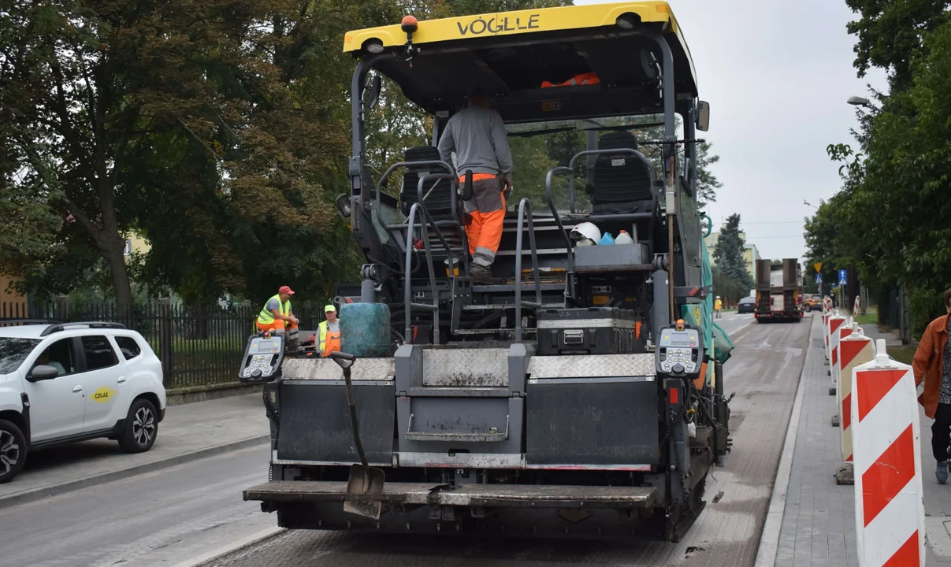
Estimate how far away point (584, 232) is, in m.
7.30
